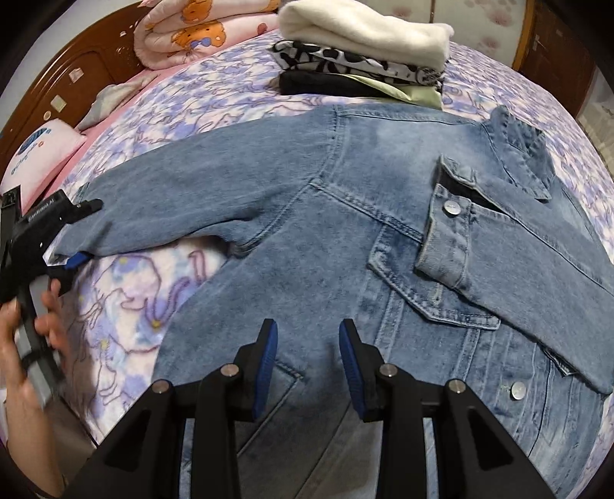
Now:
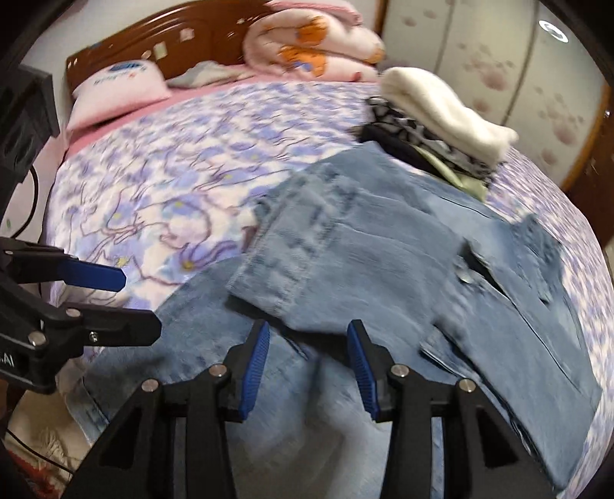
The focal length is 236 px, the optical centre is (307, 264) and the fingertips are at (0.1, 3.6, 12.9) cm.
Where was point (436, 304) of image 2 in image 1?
[431, 256]
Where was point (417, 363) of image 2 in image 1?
[424, 335]
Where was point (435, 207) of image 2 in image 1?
[390, 135]
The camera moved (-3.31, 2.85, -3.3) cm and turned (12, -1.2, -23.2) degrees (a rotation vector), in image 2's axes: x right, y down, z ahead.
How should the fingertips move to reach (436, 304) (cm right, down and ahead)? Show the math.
In image 1: (431, 256)
Lens distortion: large, but it has little effect on this depth
Without the rotation = (431, 256) rotated by (-12, 1.2, 23.2) degrees = (425, 358)
Disparity in y = 358 - 304 = 54 px
Pixels from centre = 358 - 264 = 94 px
Depth = (focal length * move down - pixels from centre * move ahead) / disparity = (236 * 2.85 - 94 * (-3.3)) / 54 = (672.6 - (-310.2)) / 54 = 982.8 / 54 = 18.2 cm
Right of the camera ≈ 11.2 cm
Down from the camera ≈ 3.5 cm
From the fingertips = (right, down, depth) - fingertips = (11.2, 3.5, 18.2) - (0.1, 3.6, 12.9) = (11.1, -0.1, 5.3) cm
Between the fingers? no
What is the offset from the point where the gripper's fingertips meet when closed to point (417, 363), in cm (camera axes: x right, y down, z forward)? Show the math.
In image 1: (424, 335)
Lens distortion: large, but it has little effect on this depth
Without the rotation = (424, 335) rotated by (-12, 1.2, 23.2) degrees = (391, 442)
Disparity in y = 442 - 363 = 79 px
Pixels from centre = 442 - 264 = 178 px
Depth = (focal length * move down - pixels from centre * move ahead) / disparity = (236 * 2.85 - 178 * (-3.3)) / 79 = (672.6 - (-587.4)) / 79 = 1260 / 79 = 15.9 cm
Right of the camera ≈ 8.6 cm
Down from the camera ≈ 7.8 cm
From the fingertips = (right, down, depth) - fingertips = (8.6, 7.8, 15.9) - (0.1, 3.6, 12.9) = (8.5, 4.2, 3.0) cm
Between the fingers? no
